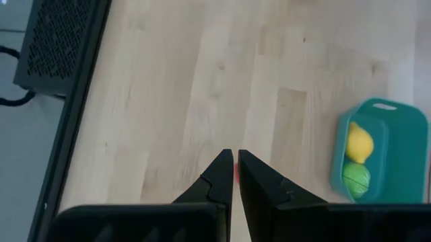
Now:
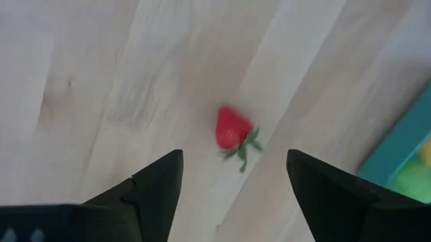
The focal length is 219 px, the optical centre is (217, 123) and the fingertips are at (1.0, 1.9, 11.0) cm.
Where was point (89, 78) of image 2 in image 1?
[165, 167]
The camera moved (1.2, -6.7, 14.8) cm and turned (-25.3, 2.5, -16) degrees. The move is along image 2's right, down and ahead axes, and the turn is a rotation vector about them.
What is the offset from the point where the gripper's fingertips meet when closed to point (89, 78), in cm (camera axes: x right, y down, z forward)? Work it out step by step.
Match in image 1: (165, 167)
Lens distortion: small
With the camera's turn undone = (165, 167) rotated by (25.3, -2.5, 16) degrees = (157, 51)
Disparity in x = 157 - 89 = 68 px
Pixels from centre = 157 - 217 = -60 px
Depth = (focal length * move right - pixels from centre * move ahead) / disparity = (219 * 1.2 - (-60) * 14.8) / 68 = (262.8 - (-888)) / 68 = 1150.8 / 68 = 16.9 cm
Right of the camera = (x - centre x) * depth / focal length = (89 - 217) * 16.9 / 219 = -9.9 cm
Down from the camera = (y - centre y) * depth / focal length = (78 - 123) * 16.9 / 219 = -3.5 cm
Offset = (right, down, depth) - fingertips = (-9.9, -3.5, 16.9) - (1.0, 1.9, 11.0) = (-10.9, -5.4, 5.9) cm
Between the fingers? no
